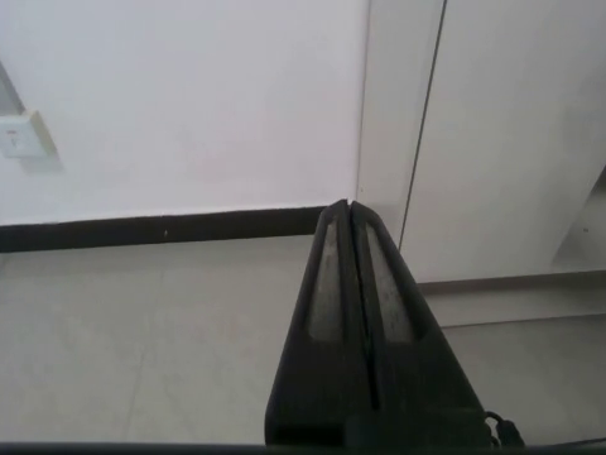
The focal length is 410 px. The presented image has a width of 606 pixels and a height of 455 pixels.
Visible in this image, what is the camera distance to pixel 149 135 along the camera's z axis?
0.66 metres

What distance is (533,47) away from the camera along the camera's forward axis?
367mm

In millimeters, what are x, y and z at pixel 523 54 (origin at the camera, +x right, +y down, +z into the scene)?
(203, -159, 370)

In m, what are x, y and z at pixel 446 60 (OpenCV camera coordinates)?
(0.129, -0.151, 0.364)

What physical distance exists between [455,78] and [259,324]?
18.72 inches

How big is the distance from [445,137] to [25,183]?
67.4 cm

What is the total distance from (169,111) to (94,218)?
26.0 centimetres

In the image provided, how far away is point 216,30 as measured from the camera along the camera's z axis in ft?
1.89

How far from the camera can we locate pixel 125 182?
0.71m

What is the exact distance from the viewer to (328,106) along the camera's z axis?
2.155 feet

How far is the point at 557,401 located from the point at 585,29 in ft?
1.68

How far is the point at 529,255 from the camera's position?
1.852 feet

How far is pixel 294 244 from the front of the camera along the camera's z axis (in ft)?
2.60

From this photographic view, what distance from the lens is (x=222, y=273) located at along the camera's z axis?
0.75 meters

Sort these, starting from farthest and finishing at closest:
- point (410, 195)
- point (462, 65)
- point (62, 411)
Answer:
point (62, 411), point (410, 195), point (462, 65)

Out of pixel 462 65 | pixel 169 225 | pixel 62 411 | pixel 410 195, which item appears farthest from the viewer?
pixel 169 225

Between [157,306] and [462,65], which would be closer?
[462,65]

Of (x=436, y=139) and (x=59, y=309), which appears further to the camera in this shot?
(x=59, y=309)

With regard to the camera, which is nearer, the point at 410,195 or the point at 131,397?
the point at 410,195

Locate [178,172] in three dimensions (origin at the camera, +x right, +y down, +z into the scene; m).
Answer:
(-0.214, -0.094, 0.711)

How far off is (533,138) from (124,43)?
21.35 inches

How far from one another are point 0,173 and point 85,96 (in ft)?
0.70

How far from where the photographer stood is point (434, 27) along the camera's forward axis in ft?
1.13
